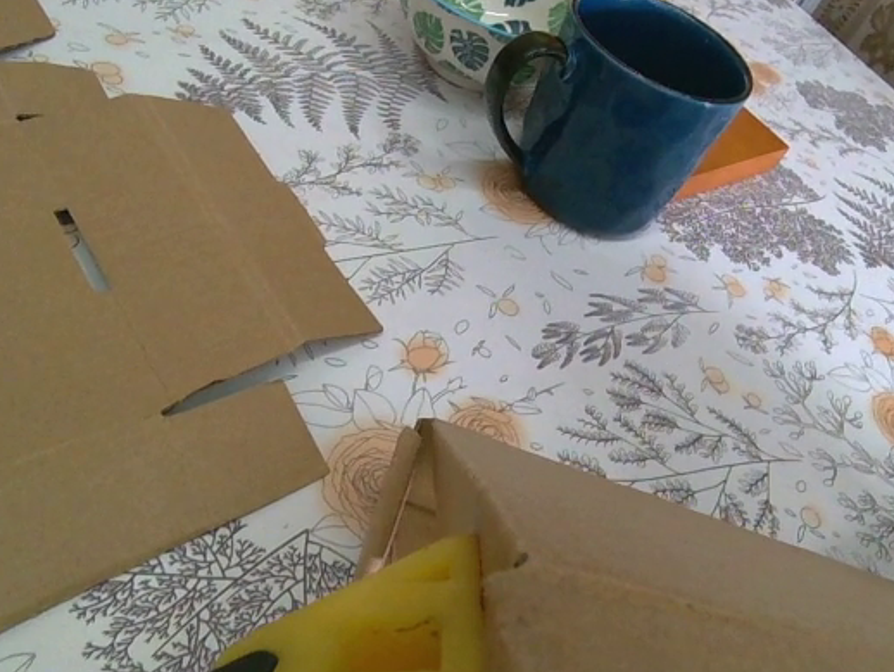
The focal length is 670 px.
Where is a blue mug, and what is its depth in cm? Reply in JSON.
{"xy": [642, 88], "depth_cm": 26.8}
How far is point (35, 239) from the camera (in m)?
0.220
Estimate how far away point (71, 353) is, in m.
0.201
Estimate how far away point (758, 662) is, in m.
0.060
